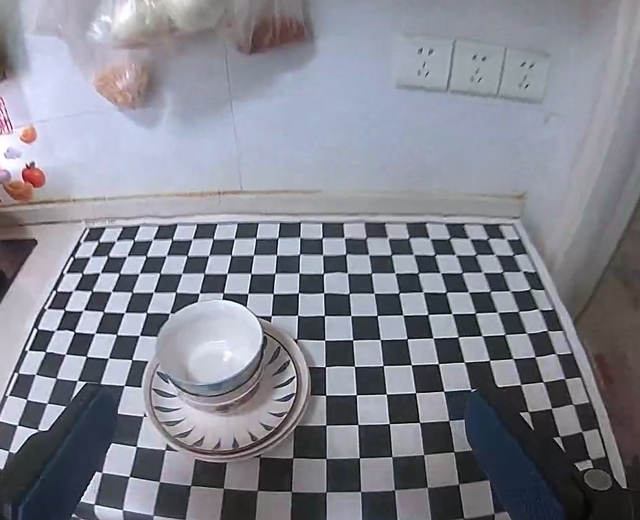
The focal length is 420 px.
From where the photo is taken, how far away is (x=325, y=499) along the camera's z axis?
1.173ft

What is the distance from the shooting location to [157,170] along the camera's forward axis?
63.3cm

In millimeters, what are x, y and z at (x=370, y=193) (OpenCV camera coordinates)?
(81, -106, 659)

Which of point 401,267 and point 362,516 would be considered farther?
point 401,267

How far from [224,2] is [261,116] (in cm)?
20.9

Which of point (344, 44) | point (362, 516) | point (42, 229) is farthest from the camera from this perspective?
point (42, 229)

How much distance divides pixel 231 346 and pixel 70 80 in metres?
0.47

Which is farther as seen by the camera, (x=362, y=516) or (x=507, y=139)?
(x=507, y=139)

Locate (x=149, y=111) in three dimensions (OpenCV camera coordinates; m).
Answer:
(-0.249, -0.222, 0.557)

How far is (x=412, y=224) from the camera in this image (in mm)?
662

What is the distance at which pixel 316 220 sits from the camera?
0.67 metres

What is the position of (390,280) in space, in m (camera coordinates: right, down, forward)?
(0.097, 0.028, 0.570)

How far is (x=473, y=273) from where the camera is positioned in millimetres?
580

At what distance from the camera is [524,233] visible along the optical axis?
65.0 cm

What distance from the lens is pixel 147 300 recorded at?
0.54 m

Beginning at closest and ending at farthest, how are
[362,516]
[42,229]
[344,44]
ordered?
[362,516], [344,44], [42,229]

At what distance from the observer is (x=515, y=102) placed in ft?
1.74

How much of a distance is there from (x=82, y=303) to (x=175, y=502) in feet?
1.07

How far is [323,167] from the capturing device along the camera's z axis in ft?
2.07

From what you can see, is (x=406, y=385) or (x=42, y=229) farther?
(x=42, y=229)

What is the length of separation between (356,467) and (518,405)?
20.0cm

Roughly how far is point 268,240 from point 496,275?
13.57 inches

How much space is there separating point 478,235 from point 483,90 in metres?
0.23
